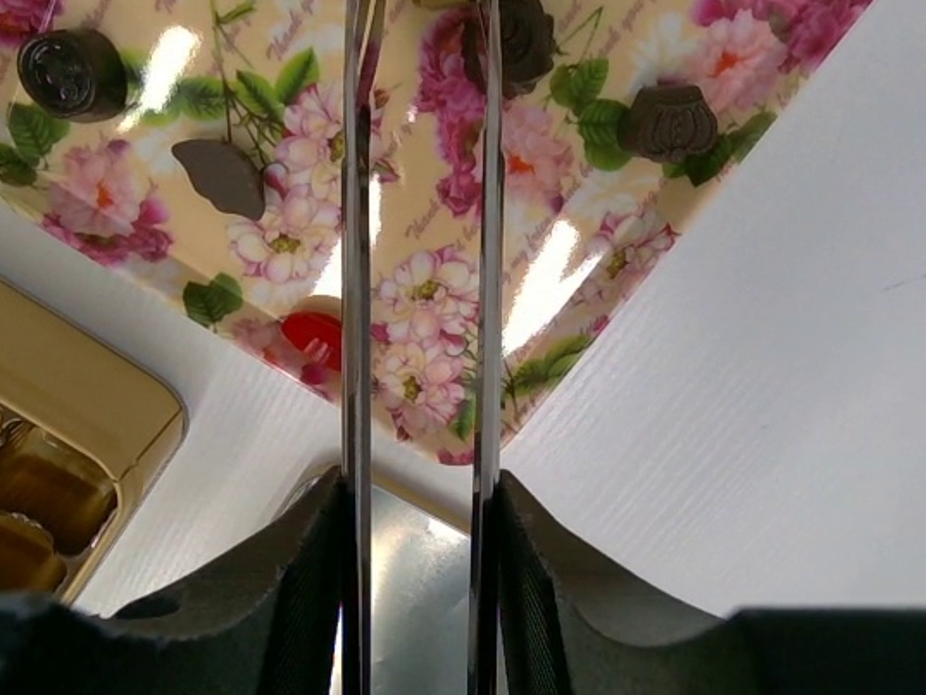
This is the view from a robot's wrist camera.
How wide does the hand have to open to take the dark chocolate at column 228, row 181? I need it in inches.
0.8
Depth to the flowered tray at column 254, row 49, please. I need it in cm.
20.7
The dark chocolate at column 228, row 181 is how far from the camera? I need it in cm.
21.2
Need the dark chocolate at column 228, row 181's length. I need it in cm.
3.0
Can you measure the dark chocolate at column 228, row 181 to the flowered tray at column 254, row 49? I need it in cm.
4.1
